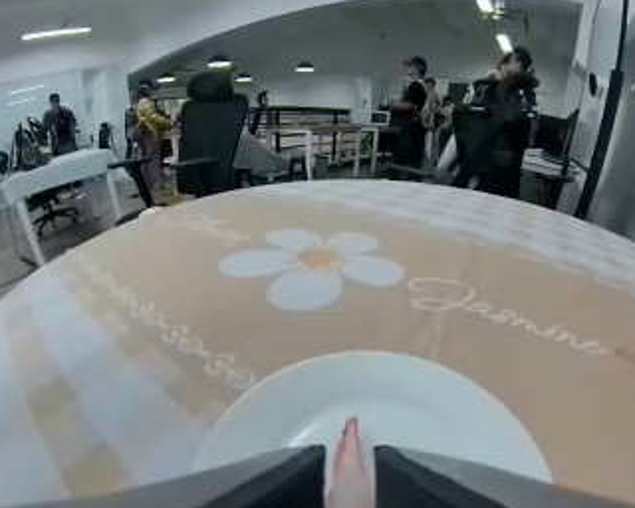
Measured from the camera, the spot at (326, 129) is 12.1 ft away.
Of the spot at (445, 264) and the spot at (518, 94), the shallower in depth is the spot at (445, 264).
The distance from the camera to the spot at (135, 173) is 5.0 ft.
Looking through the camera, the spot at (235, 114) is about 4.9 ft away.
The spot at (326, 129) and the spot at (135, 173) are 8.7 ft apart.
